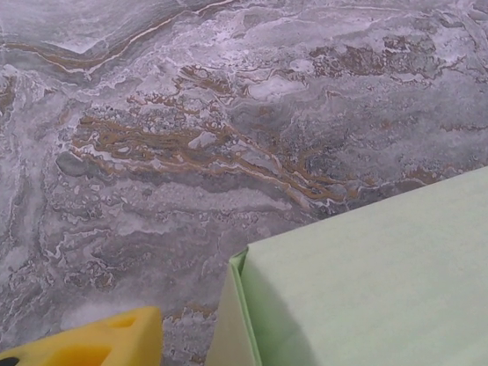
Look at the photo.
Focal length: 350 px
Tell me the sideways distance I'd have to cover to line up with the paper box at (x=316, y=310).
Right by 1.7 cm
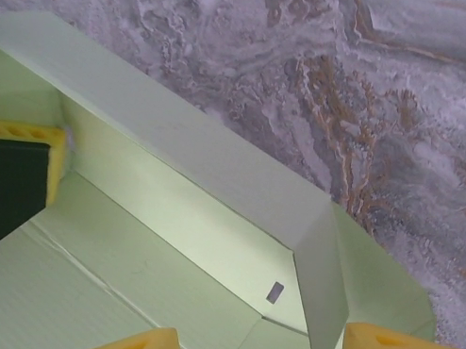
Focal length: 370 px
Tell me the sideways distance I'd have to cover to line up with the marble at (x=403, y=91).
Right by 10.6 cm
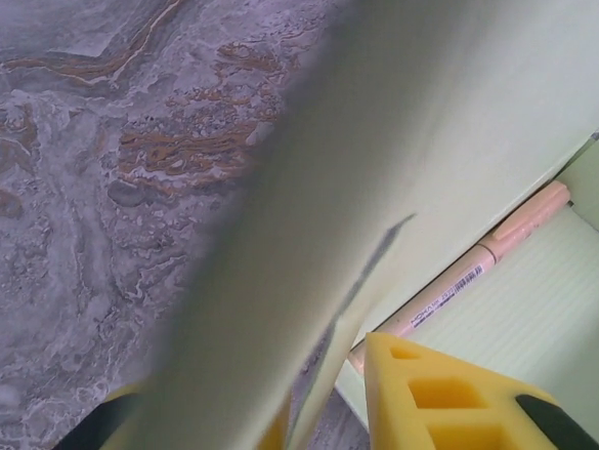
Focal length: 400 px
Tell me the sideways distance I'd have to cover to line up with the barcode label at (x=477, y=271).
Right by 6.7 cm
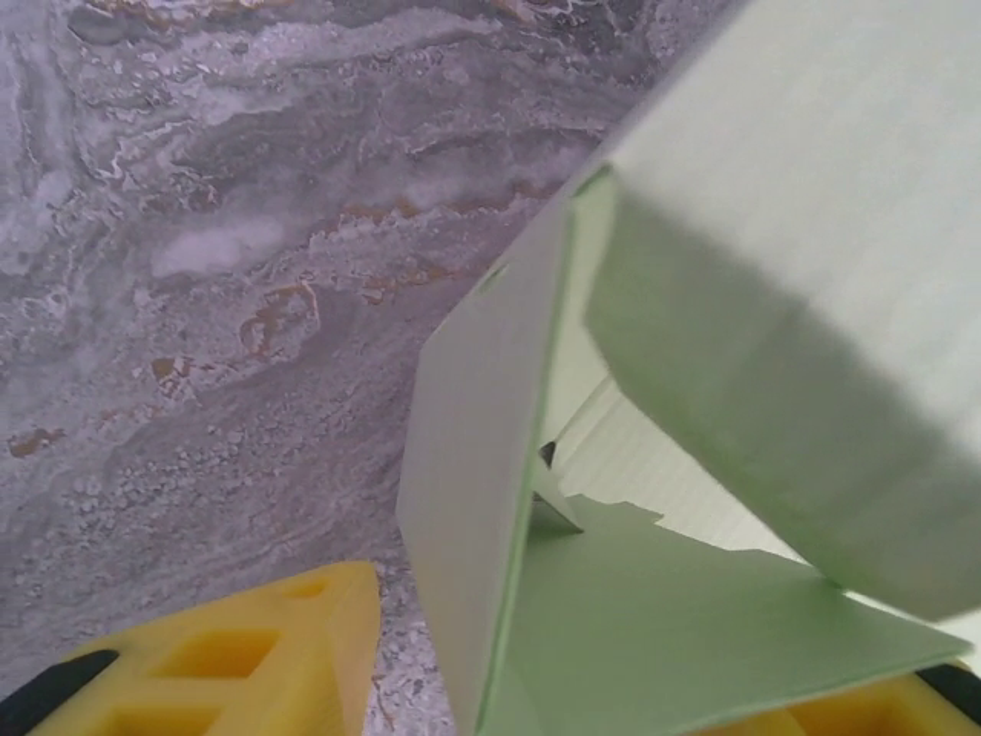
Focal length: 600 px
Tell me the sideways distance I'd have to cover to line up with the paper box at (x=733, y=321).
Right by 1.7 cm
